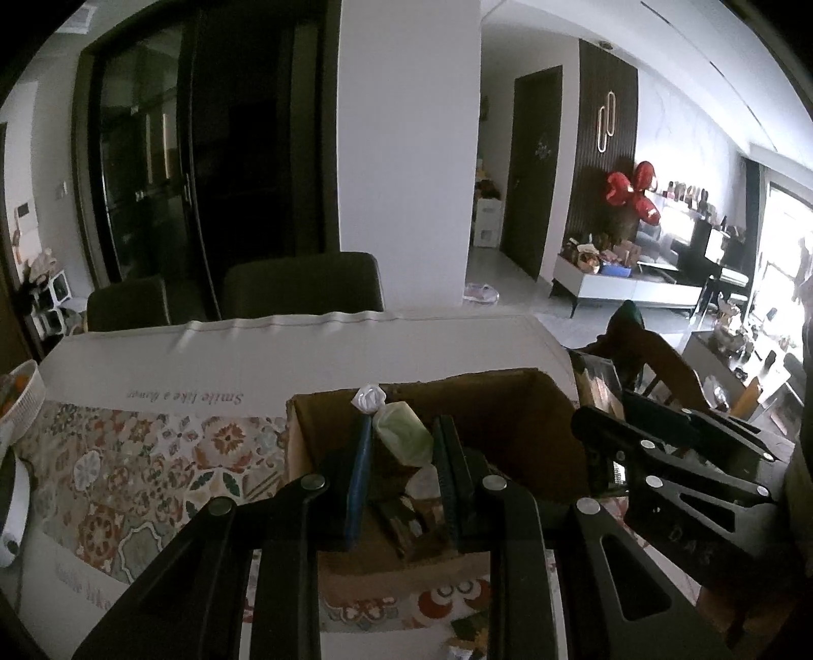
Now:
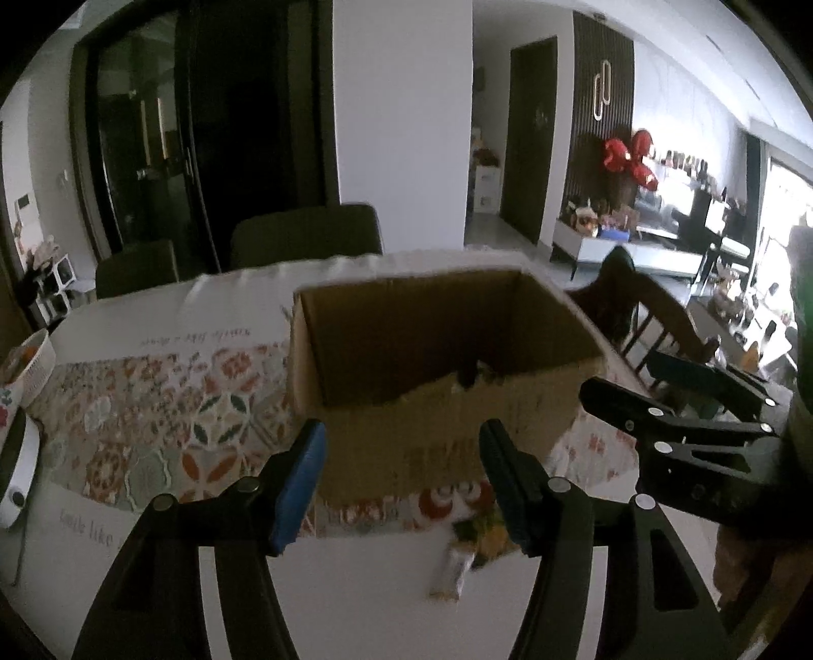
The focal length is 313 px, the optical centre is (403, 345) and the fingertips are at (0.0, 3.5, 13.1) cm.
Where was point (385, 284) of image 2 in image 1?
[387, 391]
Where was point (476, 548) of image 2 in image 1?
[474, 645]
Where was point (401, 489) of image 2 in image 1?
[401, 590]
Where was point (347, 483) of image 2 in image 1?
[347, 584]
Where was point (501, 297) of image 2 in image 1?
[512, 394]
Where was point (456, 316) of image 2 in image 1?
[463, 417]
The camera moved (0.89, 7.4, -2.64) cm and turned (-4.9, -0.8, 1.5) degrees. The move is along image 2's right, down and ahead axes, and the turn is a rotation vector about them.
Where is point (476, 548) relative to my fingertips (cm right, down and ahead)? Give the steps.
Match in image 1: (474, 645)
Lens distortion: too large to triangulate
Depth ≈ 22.3 cm
Right of the camera ≈ 6.4 cm
Down from the camera ≈ 17.4 cm
From the fingertips = (right, down, depth) − fingertips = (6.4, 17.4, 22.3) − (0.0, 3.5, 13.1) = (6.4, 13.9, 9.2) cm
Between the fingers? no
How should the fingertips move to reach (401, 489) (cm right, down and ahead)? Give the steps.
Match in image 1: (401, 590)
Lens distortion: too large to triangulate
Depth ≈ 25.8 cm
Right of the camera ≈ -0.2 cm
Down from the camera ≈ 12.8 cm
From the fingertips = (right, down, depth) − fingertips = (-0.2, 12.8, 25.8) − (0.0, 3.5, 13.1) = (-0.2, 9.3, 12.7) cm
Between the fingers? no
